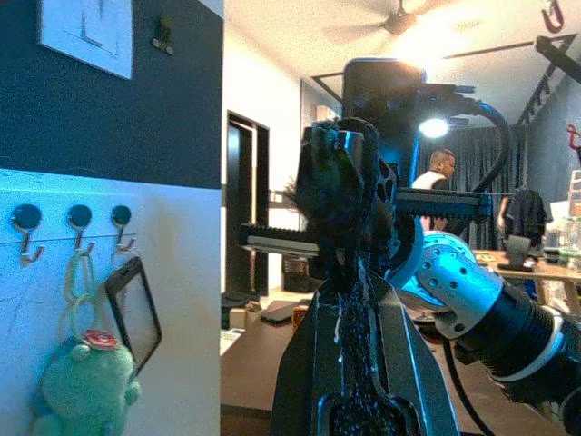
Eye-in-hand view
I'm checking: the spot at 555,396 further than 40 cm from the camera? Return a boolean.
false
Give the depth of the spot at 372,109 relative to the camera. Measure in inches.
7.2 in
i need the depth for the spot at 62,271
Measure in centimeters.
28.8 cm
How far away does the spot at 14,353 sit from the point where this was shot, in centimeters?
25.6 cm
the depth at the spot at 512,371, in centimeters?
25.2 cm
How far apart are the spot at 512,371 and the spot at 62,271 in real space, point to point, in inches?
13.5 in
